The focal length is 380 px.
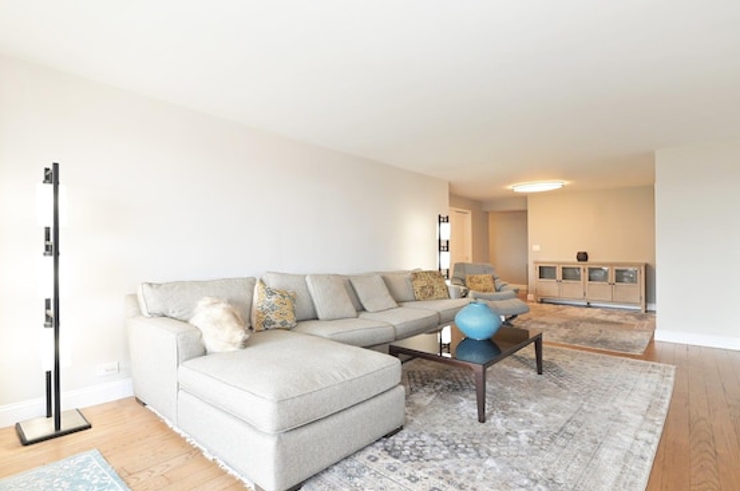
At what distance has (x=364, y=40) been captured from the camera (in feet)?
7.18

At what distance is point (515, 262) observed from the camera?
980 centimetres

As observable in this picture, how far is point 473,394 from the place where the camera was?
2.91 metres

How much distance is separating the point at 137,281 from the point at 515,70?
3218 millimetres

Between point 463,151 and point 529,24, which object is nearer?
point 529,24

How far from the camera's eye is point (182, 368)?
2270mm

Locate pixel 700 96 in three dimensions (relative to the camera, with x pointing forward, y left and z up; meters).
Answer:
(2.89, -2.64, 1.19)

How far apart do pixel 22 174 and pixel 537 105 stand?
12.5ft

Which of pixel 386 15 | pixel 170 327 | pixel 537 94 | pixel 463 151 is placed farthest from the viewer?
pixel 463 151

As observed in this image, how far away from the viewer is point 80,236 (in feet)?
9.19

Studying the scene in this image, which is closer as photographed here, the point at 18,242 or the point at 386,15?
the point at 386,15

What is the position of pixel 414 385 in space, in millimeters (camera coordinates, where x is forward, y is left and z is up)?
(3077, -363, -1131)

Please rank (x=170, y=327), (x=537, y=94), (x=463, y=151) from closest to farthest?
(x=170, y=327), (x=537, y=94), (x=463, y=151)

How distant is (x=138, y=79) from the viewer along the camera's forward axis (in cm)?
276

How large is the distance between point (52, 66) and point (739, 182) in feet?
21.3

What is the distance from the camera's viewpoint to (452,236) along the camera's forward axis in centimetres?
853

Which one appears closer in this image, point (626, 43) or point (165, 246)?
point (626, 43)

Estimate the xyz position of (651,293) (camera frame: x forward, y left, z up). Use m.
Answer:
(6.84, -5.21, -0.88)

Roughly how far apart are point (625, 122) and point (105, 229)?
4.57m

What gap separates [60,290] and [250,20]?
207 cm

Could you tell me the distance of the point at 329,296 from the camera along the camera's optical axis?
12.3 feet

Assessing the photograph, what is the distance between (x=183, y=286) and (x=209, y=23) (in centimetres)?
184

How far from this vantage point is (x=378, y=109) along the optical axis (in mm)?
3263
